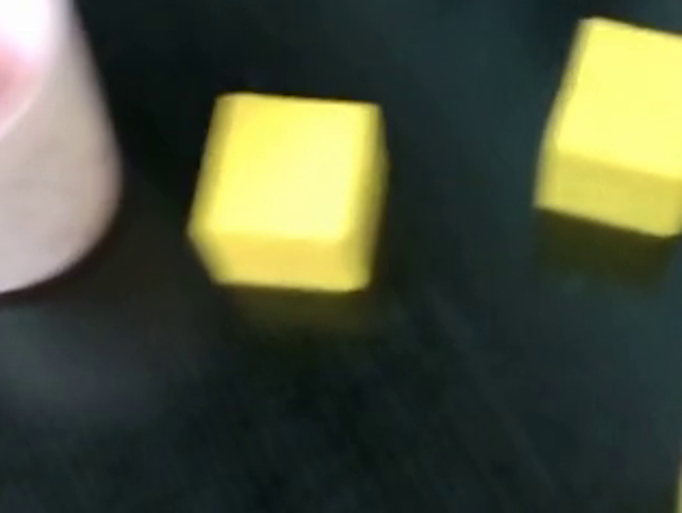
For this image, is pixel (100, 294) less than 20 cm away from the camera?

nope

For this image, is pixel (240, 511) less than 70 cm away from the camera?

yep

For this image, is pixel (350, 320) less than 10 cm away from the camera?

nope

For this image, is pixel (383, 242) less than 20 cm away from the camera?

nope

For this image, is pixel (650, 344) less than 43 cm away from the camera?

yep

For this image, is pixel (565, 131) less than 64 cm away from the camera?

yep

